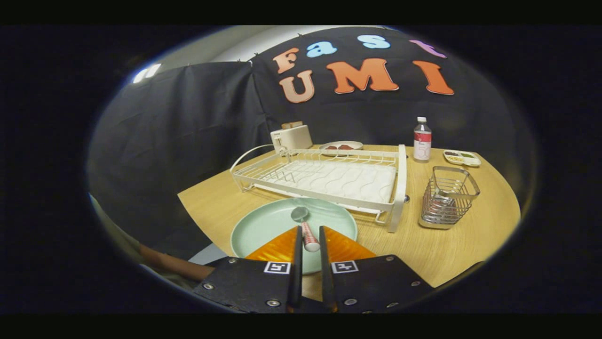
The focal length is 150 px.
Which of the point at <372, 194> and the point at <271, 197> is the camera farther from? Format: JSON
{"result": "point at <271, 197>"}
What's the camera depth reading for the point at <280, 147>? Measure in millimetres. Format: JSON
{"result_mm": 710}
Looking at this photo, what's the depth of the point at <233, 195>? Measure in millimetres. Format: JSON
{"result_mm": 457}
What depth does the camera see the point at <258, 262> at? Measure in millimetres. Format: JSON
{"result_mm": 75}
Does the point at <213, 203> fall at a range of less than 830 millimetres from the camera? Format: JSON
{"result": true}
